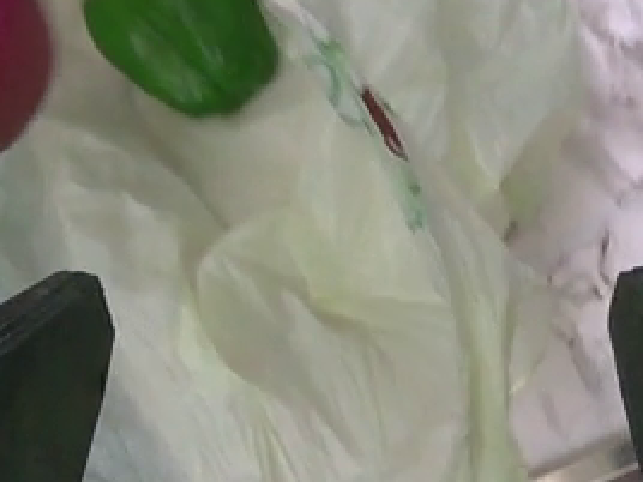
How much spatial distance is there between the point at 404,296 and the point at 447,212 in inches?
1.81

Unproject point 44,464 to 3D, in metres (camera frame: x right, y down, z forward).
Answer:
(-0.035, 0.028, 0.125)

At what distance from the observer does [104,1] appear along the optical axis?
0.451 m

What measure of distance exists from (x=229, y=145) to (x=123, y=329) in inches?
6.45

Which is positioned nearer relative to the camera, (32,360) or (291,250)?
(32,360)

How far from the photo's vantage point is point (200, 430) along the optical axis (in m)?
0.334

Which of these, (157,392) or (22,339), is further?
(157,392)

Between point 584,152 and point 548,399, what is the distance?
110 millimetres

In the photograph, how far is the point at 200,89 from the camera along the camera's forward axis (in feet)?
1.481

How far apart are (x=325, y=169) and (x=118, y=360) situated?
0.321ft

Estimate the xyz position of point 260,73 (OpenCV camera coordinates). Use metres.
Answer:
(-0.029, -0.082, 0.460)

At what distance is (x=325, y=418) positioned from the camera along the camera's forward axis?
0.323 m

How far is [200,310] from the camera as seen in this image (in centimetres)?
36.5

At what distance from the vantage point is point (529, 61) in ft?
1.165

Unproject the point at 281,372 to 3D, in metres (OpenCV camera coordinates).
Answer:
(-0.013, 0.046, 0.340)

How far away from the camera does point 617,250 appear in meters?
0.402

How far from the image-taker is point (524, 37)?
1.169 feet

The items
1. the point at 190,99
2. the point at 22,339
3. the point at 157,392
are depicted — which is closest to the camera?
the point at 22,339

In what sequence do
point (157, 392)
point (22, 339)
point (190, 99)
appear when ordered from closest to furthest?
1. point (22, 339)
2. point (157, 392)
3. point (190, 99)

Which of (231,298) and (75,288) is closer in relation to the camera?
(75,288)

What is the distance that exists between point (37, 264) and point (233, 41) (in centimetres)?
14.6

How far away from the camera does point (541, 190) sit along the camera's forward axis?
16.35 inches

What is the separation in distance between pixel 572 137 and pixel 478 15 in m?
0.093
